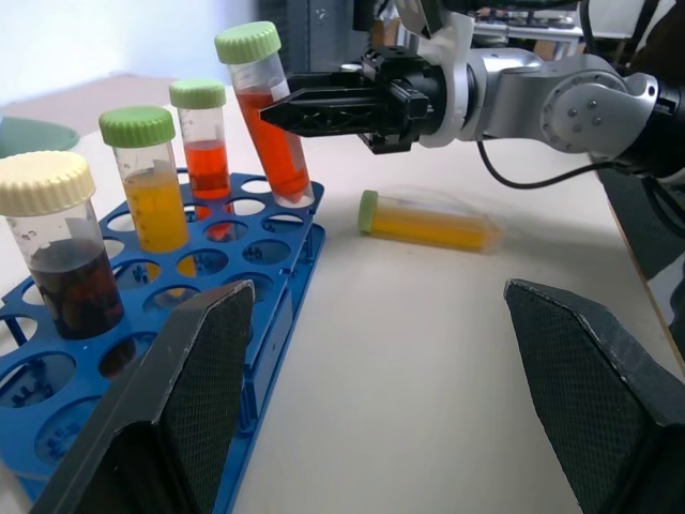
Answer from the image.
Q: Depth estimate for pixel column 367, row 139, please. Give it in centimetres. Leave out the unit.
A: 28.9
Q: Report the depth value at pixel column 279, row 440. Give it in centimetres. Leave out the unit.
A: 20.2
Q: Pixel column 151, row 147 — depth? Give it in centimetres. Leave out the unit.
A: 21.8
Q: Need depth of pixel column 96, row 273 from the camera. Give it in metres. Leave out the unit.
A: 0.179
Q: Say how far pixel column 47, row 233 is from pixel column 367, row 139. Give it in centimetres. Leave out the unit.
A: 19.7
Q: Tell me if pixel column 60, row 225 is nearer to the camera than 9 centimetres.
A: no
